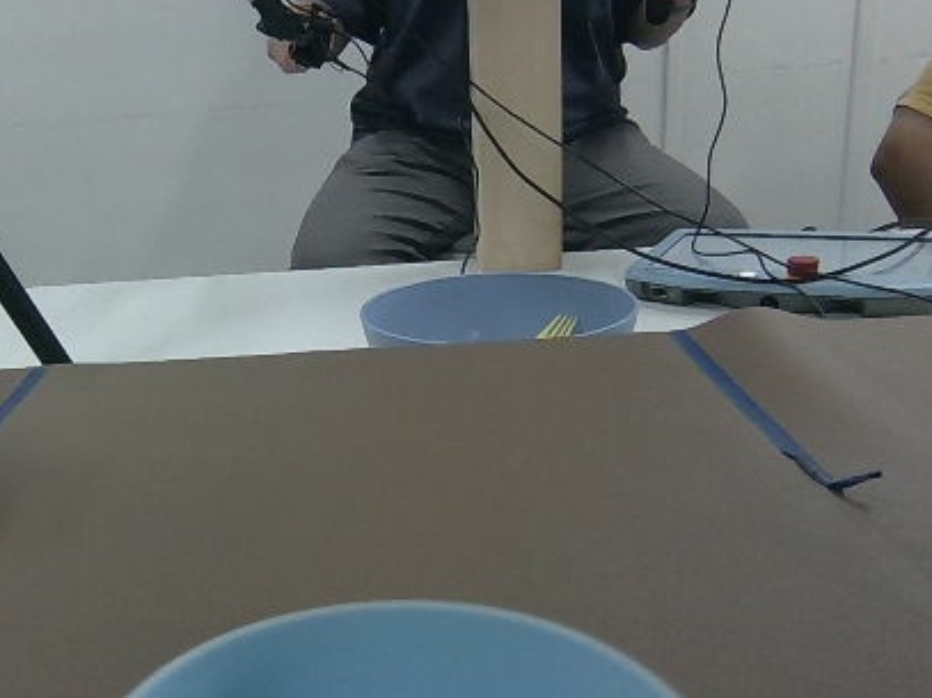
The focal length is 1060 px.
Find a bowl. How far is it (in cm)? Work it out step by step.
Location: (479, 305)
Edges: (360, 314), (632, 298)
Size in pixels = sqrt((632 - 360)**2 + (314 - 298)**2) = 272 px
Actual size ~ 19.8 cm
Distance from the camera = focal length * actual size / size in pixels = 1060 * 19.8 / 272 = 77.2 cm
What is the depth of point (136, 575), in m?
0.419
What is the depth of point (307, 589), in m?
0.399
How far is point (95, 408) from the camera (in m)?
0.609
